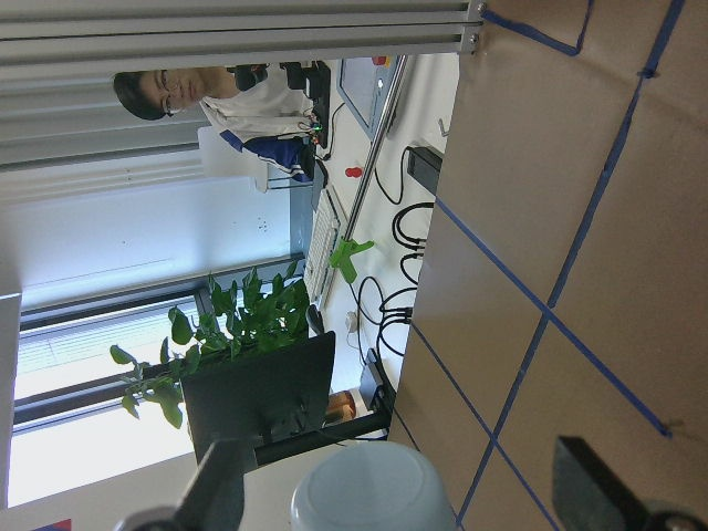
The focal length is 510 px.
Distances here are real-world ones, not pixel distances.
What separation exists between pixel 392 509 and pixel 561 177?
1.347 ft

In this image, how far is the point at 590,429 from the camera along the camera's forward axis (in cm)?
52.9

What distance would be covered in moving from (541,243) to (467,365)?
9.94 inches

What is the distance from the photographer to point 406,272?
3.106ft

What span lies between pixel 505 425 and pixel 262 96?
123.1 cm

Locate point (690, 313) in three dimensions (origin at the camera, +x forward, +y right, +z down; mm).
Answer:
(402, 263, 38)

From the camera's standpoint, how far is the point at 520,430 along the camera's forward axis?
642 millimetres

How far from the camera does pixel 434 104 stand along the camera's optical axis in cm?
80.4

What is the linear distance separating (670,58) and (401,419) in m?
0.782

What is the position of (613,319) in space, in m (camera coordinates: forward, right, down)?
(0.474, 0.237, 0.049)

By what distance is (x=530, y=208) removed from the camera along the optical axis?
0.546 metres

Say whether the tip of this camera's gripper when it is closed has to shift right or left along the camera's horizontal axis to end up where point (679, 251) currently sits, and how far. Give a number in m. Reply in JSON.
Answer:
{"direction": "right", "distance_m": 0.240}

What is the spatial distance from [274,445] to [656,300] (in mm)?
941

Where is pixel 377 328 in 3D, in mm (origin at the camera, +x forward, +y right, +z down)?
(1206, 50, 146)

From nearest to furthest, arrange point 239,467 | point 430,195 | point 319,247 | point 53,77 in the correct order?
point 239,467
point 53,77
point 430,195
point 319,247

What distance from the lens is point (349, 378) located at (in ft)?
4.834

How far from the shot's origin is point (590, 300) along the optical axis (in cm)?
49.5

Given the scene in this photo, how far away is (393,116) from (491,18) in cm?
39.1

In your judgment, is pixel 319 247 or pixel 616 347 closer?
pixel 616 347

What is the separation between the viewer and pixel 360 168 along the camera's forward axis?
3.616ft

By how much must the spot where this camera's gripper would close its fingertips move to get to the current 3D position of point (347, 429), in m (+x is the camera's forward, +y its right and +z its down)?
(1.042, -0.032, 0.326)

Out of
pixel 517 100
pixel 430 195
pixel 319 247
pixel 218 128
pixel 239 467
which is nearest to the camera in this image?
pixel 239 467

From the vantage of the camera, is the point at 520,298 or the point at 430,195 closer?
the point at 520,298

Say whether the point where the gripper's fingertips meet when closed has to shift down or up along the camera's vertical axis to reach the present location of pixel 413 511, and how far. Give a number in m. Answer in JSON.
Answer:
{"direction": "down", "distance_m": 0.025}

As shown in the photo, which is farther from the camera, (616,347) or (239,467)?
(616,347)

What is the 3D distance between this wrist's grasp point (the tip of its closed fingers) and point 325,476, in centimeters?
4.5

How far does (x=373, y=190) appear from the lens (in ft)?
3.517
